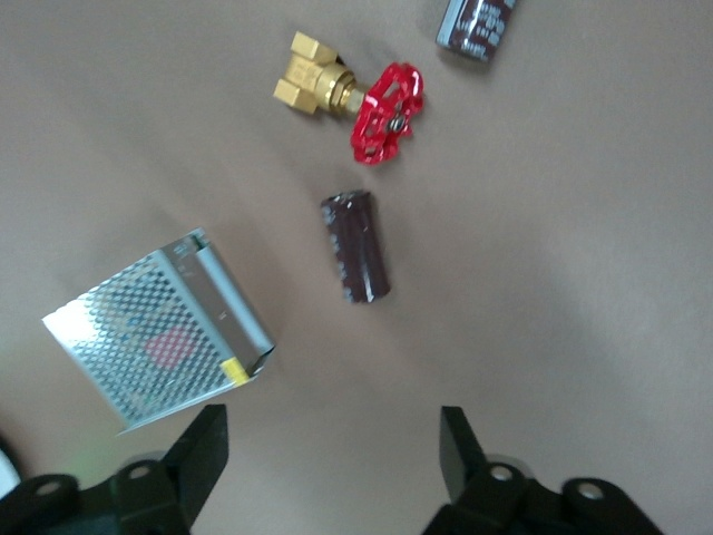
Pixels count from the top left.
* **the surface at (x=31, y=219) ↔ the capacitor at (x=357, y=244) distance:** 0.239 meters
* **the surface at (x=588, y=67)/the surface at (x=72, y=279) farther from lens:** the surface at (x=72, y=279)
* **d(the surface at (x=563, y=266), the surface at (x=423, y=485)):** 0.195 meters
